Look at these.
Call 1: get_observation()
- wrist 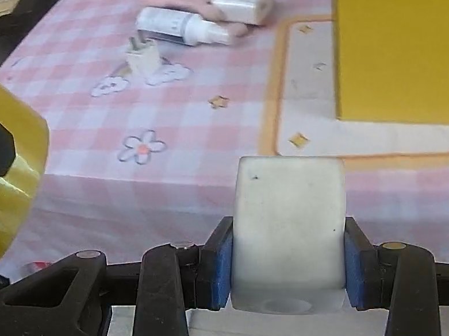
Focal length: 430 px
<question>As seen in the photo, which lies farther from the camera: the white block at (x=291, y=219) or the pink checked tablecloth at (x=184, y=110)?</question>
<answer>pink checked tablecloth</answer>
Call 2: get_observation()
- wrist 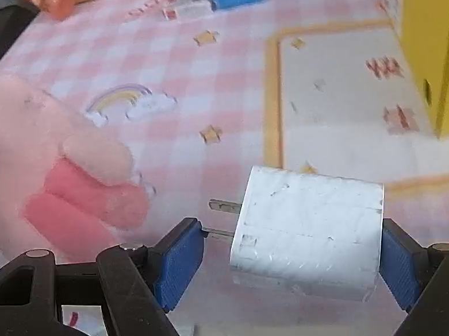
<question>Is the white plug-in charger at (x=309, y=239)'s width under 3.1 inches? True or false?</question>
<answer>True</answer>
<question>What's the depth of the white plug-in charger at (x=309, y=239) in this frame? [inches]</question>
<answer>5.0</answer>
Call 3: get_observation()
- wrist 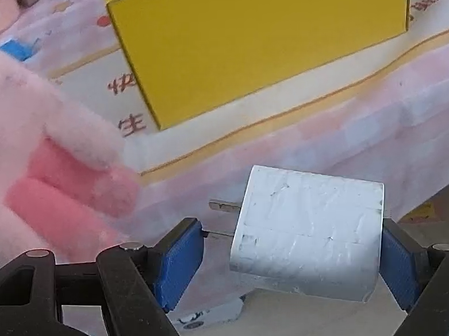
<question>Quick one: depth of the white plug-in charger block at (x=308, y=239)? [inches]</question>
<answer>4.9</answer>
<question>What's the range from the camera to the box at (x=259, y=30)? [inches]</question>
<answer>12.3</answer>
